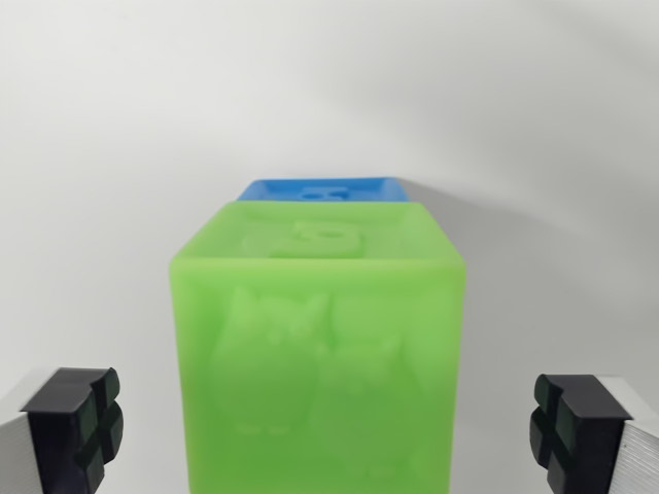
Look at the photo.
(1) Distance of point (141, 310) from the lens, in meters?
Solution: 0.210 meters
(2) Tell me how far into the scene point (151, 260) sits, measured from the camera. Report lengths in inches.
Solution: 8.1 inches
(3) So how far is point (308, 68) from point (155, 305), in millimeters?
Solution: 110 millimeters
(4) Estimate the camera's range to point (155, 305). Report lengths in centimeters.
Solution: 21.0 centimeters
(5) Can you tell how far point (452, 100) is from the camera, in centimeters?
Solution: 18.8 centimeters
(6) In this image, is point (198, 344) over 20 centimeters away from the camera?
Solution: no
